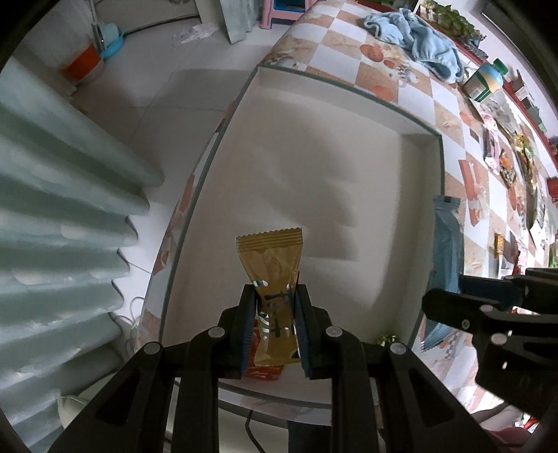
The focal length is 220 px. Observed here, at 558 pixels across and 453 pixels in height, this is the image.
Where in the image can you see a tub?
(485, 82)

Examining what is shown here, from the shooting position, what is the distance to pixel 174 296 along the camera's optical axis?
160 mm

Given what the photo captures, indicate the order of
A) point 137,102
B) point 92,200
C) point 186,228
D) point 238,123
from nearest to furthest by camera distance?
point 186,228 → point 238,123 → point 92,200 → point 137,102

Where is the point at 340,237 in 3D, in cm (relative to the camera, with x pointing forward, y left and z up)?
(18.8, -5.9, 0.0)

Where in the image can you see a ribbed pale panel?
(52, 209)

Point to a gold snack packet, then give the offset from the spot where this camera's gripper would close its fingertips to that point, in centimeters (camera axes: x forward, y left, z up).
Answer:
[274,265], offset (-2.2, 0.0, 2.0)

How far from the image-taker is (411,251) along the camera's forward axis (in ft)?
0.61

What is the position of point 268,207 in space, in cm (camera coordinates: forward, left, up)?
(19.0, 0.5, 2.6)

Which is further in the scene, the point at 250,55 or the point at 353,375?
the point at 250,55

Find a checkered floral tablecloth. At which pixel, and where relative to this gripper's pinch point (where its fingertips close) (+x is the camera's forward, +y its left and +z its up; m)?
[384, 70], offset (0.089, -0.167, 0.290)

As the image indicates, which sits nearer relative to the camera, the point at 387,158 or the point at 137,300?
the point at 387,158

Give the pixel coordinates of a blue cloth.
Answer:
[419,38]

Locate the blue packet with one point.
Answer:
[445, 251]

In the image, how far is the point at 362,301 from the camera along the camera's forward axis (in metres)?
0.18

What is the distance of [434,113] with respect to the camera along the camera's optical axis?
212 millimetres

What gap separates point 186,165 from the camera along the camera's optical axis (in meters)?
0.81

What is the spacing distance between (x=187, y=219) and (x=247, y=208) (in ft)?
0.18

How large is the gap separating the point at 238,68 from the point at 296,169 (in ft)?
3.61

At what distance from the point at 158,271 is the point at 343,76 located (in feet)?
1.06

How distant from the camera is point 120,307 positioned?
73.4cm

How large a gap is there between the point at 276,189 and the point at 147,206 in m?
0.80

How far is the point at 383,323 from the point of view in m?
0.18

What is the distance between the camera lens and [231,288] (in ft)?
0.60
